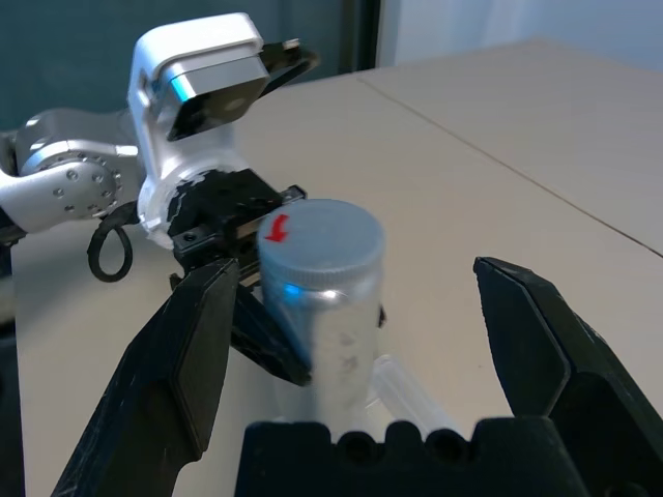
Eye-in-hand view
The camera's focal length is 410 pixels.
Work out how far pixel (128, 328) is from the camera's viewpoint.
About 12.5 inches.
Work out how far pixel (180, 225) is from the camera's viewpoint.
About 7.1 inches.
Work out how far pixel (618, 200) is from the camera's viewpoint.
About 17.3 inches.
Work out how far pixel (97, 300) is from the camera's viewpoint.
About 13.3 inches.
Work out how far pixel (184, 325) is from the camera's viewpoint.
About 3.3 inches.
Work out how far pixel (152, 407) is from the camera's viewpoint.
About 2.8 inches.
